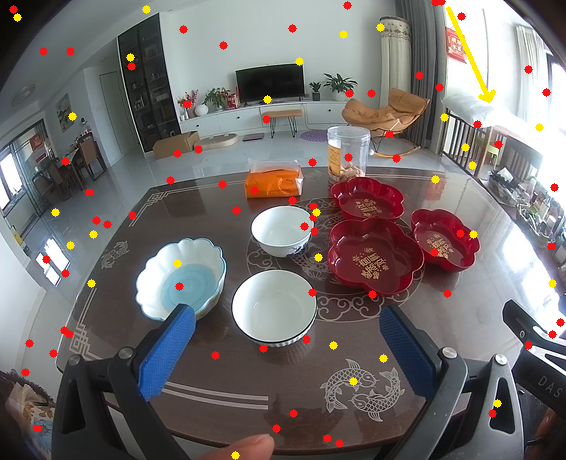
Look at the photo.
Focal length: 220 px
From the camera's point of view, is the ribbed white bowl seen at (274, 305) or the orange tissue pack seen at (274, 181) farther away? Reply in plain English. The orange tissue pack sits farther back.
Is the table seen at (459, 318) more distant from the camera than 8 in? yes
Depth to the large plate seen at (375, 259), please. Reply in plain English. Maybe 15.0 in.
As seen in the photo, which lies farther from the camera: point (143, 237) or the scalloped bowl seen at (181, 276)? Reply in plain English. Point (143, 237) is deeper.
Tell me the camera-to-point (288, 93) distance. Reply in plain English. Its depth is about 92.9 in.
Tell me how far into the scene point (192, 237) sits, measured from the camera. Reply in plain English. 18.8 in.
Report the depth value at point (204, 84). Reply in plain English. Around 88.3 in.
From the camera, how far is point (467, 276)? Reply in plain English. I'd say 13.0 in.
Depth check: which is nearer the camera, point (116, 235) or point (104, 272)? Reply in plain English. Point (104, 272) is in front.
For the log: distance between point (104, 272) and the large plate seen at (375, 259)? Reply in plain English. About 25.3 in.
